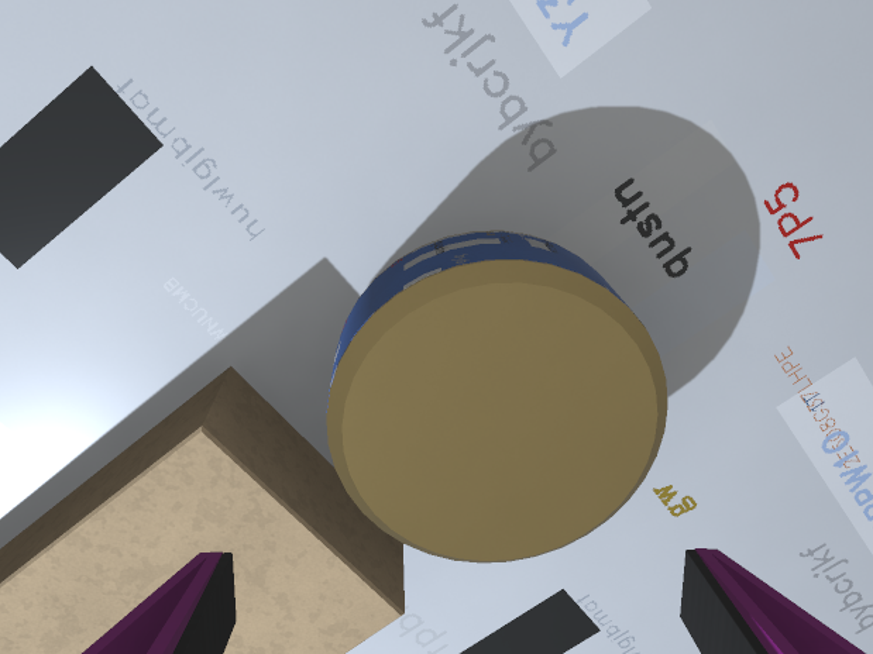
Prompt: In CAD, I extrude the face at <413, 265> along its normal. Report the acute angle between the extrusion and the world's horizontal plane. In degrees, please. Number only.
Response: 0

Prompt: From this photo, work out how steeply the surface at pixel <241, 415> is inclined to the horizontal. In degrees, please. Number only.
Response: 90

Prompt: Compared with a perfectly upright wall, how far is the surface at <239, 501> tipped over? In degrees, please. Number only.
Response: 90

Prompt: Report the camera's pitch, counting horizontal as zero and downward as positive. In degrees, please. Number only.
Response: 68

